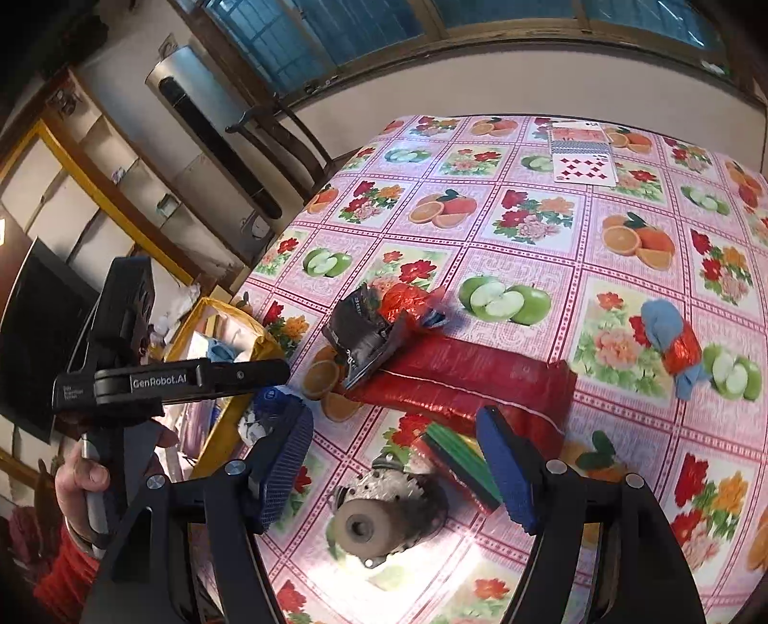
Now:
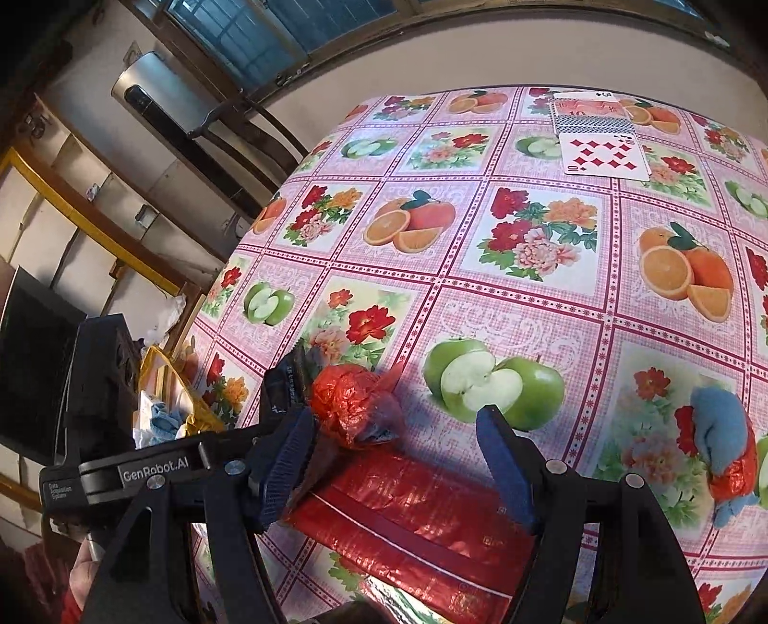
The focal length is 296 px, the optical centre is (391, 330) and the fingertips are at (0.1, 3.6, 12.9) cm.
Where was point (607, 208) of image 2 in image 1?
[582, 203]
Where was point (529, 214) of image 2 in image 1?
[527, 206]
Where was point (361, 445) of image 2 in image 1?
[422, 327]
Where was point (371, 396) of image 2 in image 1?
[428, 299]
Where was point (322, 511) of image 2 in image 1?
[390, 379]
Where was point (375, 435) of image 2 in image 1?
[431, 320]
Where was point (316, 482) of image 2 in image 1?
[384, 362]
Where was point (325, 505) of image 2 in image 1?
[393, 374]
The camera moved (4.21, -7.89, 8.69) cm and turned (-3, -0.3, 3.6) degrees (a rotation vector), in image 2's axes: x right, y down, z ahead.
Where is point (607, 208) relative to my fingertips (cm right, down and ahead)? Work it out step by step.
In image 1: (582, 203)
Lens distortion: too large to triangulate
Estimated depth ≈ 17.3 cm
Right of the camera ≈ 17.1 cm
Down from the camera ≈ -9.7 cm
From the fingertips = (right, down, depth) - fingertips = (17.1, -9.7, 17.3) - (0.1, 3.6, 12.9) = (17.0, -13.3, 4.4) cm
Is that point where the fingertips would close? no
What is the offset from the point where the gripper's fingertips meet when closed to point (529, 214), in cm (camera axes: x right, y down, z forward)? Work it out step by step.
In image 1: (527, 206)
Lens distortion: too large to triangulate
Estimated depth ≈ 20.5 cm
Right of the camera ≈ 11.0 cm
Down from the camera ≈ -9.3 cm
From the fingertips = (right, down, depth) - fingertips = (11.0, -9.3, 20.5) - (0.1, 3.6, 12.9) = (10.9, -12.9, 7.6) cm
Is that point where the fingertips would close? no
